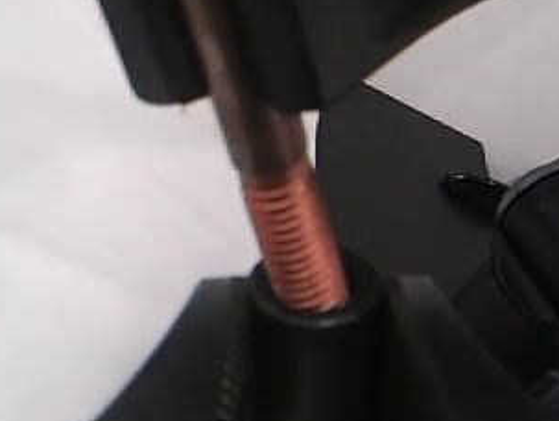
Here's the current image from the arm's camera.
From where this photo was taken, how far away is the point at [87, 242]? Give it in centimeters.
50.6 cm
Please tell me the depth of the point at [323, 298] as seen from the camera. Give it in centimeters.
10.4 cm
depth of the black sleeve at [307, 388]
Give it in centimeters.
10.6 cm
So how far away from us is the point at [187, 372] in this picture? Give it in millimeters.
92 mm
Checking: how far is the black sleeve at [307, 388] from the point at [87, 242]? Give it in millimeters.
414 mm
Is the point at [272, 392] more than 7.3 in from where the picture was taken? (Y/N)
N
